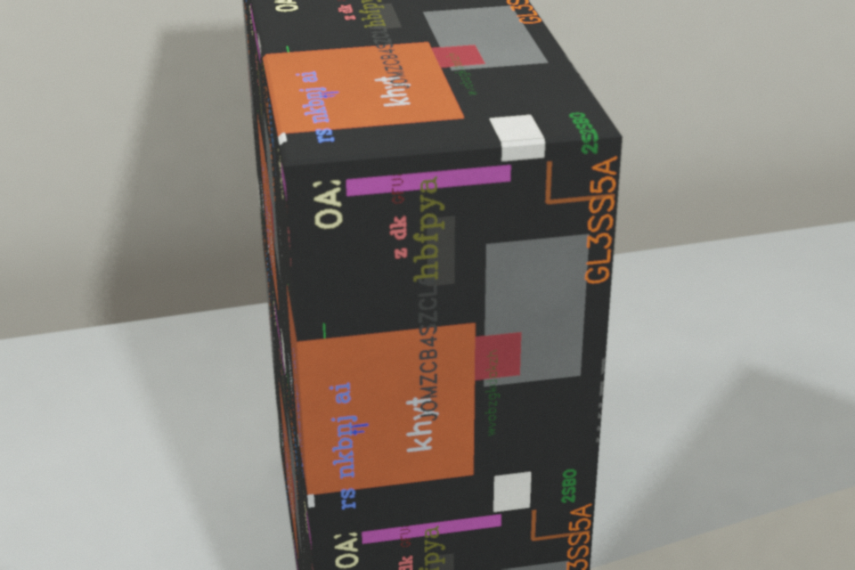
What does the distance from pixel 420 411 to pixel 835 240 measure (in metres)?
0.387

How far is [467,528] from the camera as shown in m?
0.321

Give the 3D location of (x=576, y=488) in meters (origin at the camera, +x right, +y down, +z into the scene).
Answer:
(0.035, 0.048, 0.320)

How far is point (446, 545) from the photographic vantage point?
1.059 feet

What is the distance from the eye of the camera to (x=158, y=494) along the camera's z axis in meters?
0.485

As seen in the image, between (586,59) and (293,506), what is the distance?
0.284 metres

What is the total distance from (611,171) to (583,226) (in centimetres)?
1.3

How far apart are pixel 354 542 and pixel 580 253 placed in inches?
3.49

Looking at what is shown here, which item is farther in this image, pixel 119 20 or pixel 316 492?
pixel 119 20

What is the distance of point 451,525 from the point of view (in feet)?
1.049

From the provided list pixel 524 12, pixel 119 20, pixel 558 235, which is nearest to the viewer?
pixel 558 235

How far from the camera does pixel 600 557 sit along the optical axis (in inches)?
17.94

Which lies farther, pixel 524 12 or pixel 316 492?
pixel 524 12

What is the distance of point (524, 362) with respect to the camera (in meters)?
0.298

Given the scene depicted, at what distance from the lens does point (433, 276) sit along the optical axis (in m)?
0.282

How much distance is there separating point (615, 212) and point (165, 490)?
0.260m

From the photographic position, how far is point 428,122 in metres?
0.277

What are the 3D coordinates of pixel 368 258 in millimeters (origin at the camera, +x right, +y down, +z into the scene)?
(-12, -5, 277)

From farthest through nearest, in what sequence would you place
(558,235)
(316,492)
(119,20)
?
1. (119,20)
2. (316,492)
3. (558,235)

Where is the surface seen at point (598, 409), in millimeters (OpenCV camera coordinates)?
(39, 28, 309)

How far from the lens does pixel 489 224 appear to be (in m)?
0.278

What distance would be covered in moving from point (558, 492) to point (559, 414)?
0.076ft
